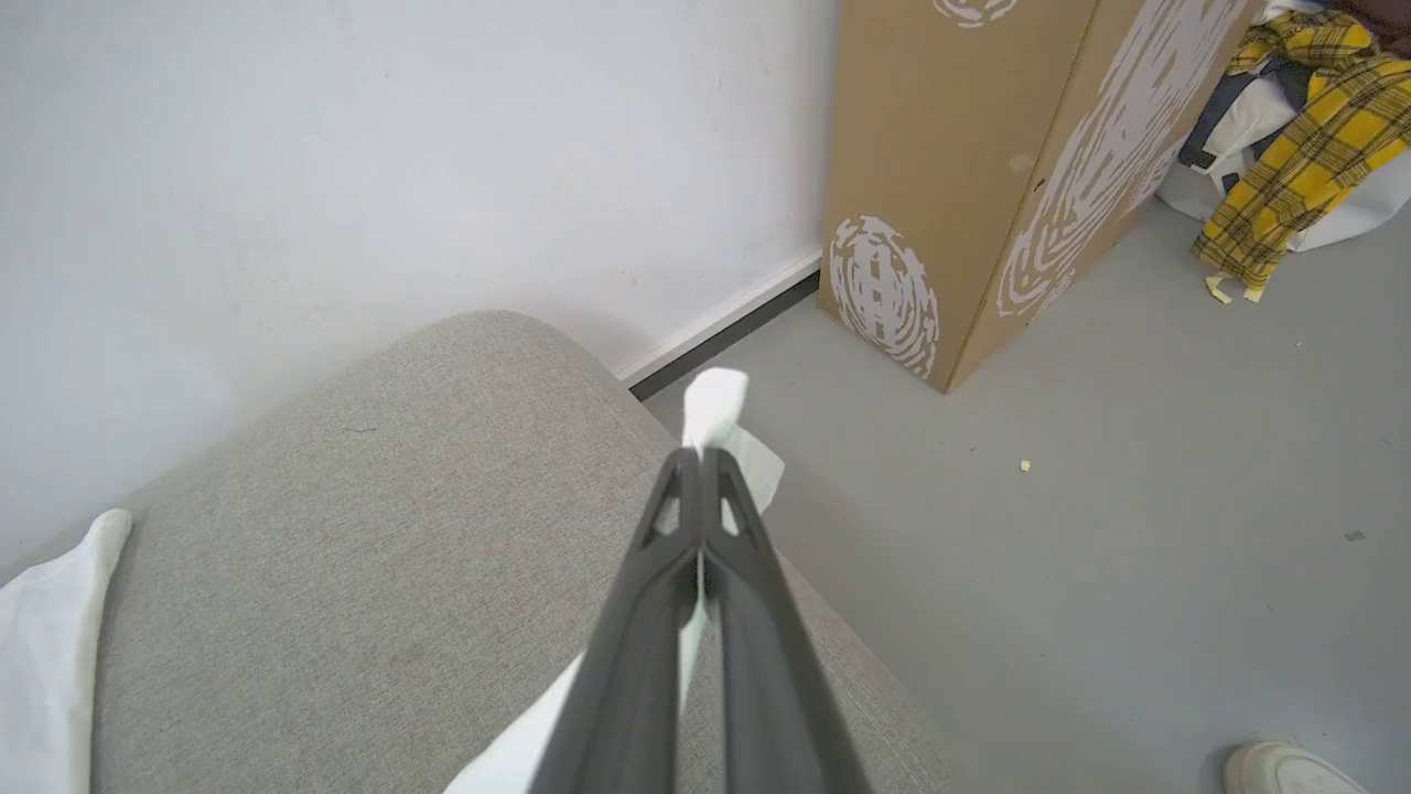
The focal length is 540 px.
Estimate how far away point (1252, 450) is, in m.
0.622
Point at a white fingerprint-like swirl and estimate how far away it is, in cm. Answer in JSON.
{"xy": [884, 293], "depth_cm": 71.5}
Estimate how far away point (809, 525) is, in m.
0.654
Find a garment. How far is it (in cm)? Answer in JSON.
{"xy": [1275, 216], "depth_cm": 68.6}
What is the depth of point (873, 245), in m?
0.684
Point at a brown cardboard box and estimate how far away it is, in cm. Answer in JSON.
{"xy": [1016, 103], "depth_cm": 45.5}
